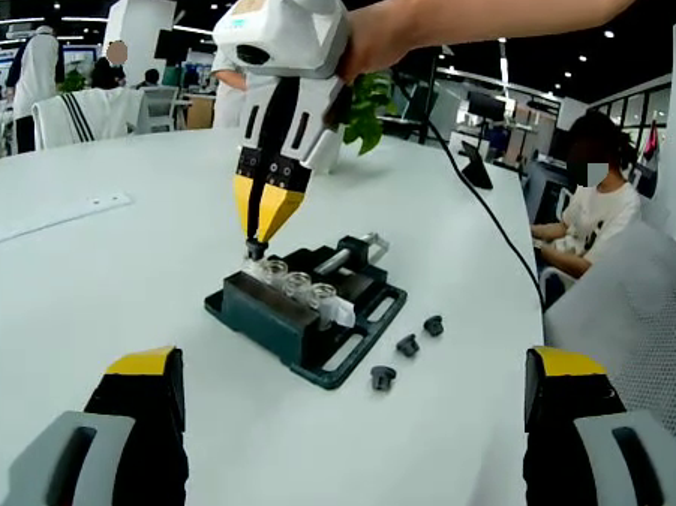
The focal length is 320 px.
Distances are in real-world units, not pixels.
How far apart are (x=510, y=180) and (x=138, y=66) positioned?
6.18 meters

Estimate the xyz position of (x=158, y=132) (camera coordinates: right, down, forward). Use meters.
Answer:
(-1.904, -1.207, 2.751)

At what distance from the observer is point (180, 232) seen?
0.38 meters

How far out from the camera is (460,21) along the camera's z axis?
0.19m

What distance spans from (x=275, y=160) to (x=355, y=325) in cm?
15.1

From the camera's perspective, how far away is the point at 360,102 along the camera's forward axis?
2.062ft

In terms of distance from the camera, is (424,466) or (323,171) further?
(323,171)

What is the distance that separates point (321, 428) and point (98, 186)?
565 millimetres

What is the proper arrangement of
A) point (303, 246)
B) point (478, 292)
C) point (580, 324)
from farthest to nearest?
point (303, 246)
point (478, 292)
point (580, 324)

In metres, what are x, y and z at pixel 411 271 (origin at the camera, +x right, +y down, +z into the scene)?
(0.090, 0.024, 0.383)

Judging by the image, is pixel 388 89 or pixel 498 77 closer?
pixel 388 89

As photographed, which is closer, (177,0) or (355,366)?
(355,366)

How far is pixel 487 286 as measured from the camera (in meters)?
0.37

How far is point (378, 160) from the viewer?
104.6 centimetres

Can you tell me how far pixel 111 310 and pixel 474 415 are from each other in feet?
1.00

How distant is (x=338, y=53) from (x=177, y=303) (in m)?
0.25

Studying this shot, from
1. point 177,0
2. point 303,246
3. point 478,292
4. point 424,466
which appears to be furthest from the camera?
point 177,0

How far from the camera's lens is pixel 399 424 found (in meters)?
0.19

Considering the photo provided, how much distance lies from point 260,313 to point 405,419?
12.6cm

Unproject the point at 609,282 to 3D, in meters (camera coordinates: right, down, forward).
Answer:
(0.286, 0.041, 0.244)

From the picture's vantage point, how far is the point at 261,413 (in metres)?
0.18

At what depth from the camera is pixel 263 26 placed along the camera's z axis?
14.1 centimetres

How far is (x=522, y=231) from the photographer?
23.72 inches
